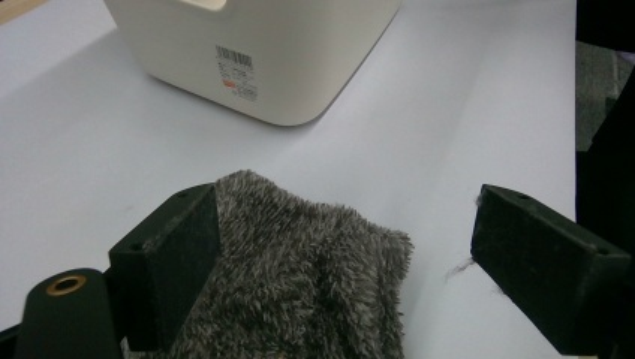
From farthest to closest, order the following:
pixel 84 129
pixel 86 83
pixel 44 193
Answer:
pixel 86 83, pixel 84 129, pixel 44 193

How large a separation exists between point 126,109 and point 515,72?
0.33 meters

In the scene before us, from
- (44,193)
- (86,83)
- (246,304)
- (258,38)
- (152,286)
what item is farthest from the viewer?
(86,83)

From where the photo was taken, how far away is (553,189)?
21.7 cm

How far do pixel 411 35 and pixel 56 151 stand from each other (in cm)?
31.8

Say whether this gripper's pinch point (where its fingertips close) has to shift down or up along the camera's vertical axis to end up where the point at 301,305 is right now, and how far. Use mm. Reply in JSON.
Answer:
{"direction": "down", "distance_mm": 50}

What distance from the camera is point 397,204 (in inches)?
8.20

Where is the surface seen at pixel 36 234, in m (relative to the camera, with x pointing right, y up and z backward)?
(-0.166, -0.033, -0.191)

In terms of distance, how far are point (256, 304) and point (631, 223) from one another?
31.5 centimetres

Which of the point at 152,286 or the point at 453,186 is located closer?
the point at 152,286

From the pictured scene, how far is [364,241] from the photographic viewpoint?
14.9 centimetres

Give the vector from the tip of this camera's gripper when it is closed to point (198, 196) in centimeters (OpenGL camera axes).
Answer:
(-4.2, 0.2, 2.6)

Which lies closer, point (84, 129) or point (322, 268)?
point (322, 268)

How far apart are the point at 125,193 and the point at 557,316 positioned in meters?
0.23

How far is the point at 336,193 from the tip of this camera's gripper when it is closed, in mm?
100

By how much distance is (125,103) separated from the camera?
0.840ft

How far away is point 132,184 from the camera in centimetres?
21.2

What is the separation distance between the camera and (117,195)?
208 millimetres

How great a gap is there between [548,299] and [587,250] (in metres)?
0.02

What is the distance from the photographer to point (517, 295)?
0.09 meters

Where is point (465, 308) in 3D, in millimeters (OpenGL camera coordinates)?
(79, -69, -172)

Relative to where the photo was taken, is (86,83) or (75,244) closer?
(75,244)

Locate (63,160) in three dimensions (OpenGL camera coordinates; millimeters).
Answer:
(-175, 13, -222)

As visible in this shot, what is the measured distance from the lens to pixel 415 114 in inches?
10.07

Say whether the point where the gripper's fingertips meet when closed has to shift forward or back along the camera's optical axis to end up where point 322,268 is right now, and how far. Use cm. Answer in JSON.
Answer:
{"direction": "forward", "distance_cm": 3.5}

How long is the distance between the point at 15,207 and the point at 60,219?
0.03 m

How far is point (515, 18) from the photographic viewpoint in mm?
343
